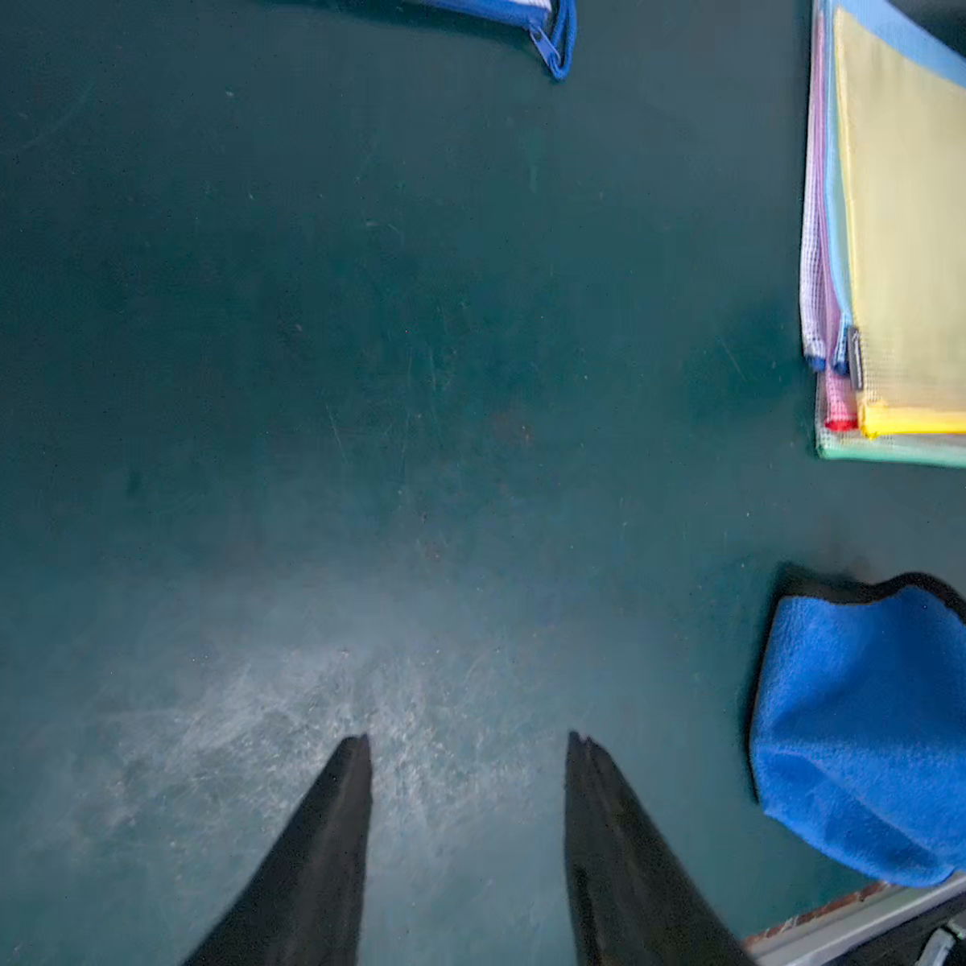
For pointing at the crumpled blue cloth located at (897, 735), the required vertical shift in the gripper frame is down.
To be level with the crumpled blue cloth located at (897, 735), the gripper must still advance 12.1 centimetres.
